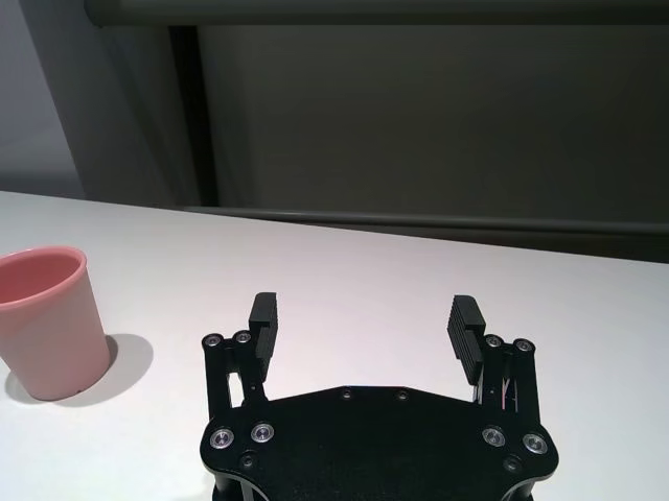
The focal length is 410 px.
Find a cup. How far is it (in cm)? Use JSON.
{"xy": [47, 320], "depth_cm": 22.6}
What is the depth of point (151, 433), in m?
0.236
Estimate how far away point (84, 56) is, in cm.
59.0
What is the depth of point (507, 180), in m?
0.876
